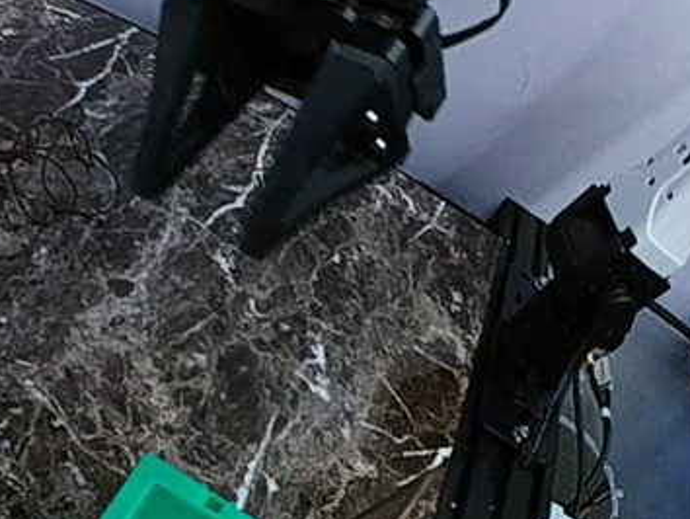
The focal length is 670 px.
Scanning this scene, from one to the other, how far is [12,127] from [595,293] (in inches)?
16.88

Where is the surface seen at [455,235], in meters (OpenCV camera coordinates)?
(0.100, -0.023, 0.603)

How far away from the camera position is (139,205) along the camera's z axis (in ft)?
1.487

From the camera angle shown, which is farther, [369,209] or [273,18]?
[369,209]

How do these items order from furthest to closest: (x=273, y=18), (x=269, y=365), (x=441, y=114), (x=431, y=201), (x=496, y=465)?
1. (x=441, y=114)
2. (x=431, y=201)
3. (x=496, y=465)
4. (x=269, y=365)
5. (x=273, y=18)

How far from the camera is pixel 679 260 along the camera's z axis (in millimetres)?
407

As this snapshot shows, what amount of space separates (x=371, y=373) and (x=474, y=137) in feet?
1.062

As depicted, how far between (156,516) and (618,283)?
0.318 metres

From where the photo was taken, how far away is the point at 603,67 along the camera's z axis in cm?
59.1

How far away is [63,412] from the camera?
1.073 feet

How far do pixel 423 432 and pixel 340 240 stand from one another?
16.6cm

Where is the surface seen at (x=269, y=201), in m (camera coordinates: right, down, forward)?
(-0.025, -0.020, 0.226)

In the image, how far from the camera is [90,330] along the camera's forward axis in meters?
0.368

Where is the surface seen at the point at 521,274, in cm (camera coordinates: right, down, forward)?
(16.0, 1.1, 59.7)

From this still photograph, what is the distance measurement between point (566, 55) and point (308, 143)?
1.519 ft

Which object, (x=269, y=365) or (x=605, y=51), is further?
(x=605, y=51)

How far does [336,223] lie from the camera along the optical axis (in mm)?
535

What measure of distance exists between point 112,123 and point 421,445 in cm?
33.6

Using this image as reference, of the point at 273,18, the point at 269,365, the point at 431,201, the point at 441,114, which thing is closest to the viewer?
the point at 273,18

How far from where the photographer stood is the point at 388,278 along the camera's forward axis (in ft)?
1.707

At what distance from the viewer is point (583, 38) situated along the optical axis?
0.580 meters

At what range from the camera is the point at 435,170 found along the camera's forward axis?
27.79 inches

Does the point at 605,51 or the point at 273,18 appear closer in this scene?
the point at 273,18
